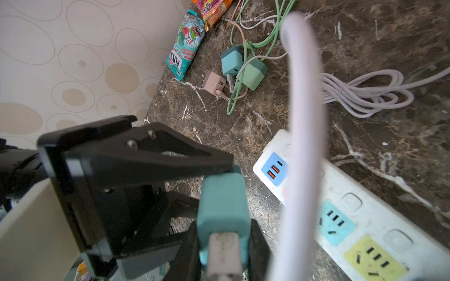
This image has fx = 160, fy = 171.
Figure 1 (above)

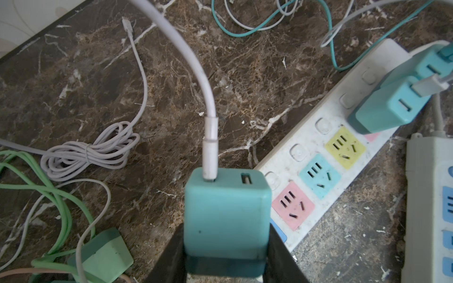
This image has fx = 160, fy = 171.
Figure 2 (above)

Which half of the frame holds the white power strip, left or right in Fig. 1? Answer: Right.
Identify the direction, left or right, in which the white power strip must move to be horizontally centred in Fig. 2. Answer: Left.
